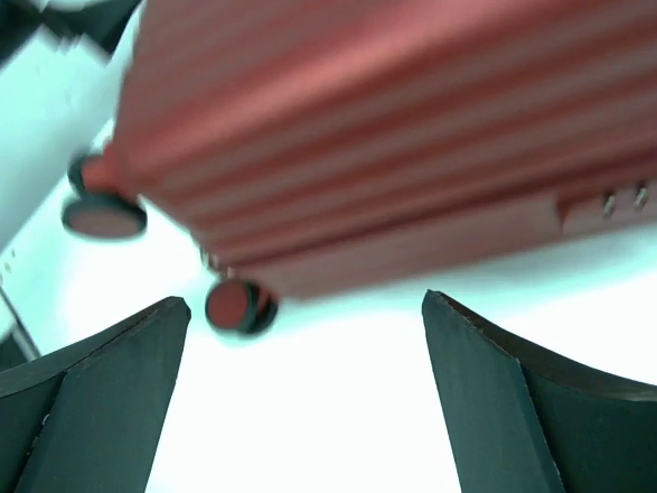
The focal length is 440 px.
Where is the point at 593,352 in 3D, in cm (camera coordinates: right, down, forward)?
(19.0, 7.6, 31.7)

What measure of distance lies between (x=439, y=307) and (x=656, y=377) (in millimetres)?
257

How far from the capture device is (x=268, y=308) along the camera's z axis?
1.398ft

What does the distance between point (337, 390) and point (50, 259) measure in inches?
20.11

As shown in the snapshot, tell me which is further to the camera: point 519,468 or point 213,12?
point 213,12

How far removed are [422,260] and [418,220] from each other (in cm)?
5.6

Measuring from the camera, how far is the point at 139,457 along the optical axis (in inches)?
4.26

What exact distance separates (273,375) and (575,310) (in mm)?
261

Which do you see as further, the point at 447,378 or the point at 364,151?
the point at 364,151

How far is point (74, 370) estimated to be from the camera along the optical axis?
0.083m

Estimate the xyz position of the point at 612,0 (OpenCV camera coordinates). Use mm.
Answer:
(110, -95, 172)

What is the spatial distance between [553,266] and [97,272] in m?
0.545

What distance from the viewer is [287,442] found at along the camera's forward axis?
38.1 centimetres

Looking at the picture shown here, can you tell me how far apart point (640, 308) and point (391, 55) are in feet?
0.863

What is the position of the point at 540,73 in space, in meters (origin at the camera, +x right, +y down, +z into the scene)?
(0.094, -0.077, 0.197)

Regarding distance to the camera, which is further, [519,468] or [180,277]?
[180,277]

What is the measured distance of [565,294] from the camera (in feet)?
1.120

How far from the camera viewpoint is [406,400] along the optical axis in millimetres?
355

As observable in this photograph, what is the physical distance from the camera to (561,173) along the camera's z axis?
0.250 meters

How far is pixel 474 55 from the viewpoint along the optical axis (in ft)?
0.625

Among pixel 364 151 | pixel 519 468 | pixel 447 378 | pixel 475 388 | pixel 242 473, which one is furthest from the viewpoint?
pixel 242 473

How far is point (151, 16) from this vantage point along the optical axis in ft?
1.017

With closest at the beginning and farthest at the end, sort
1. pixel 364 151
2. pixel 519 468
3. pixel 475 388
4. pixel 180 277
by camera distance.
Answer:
pixel 519 468 < pixel 475 388 < pixel 364 151 < pixel 180 277
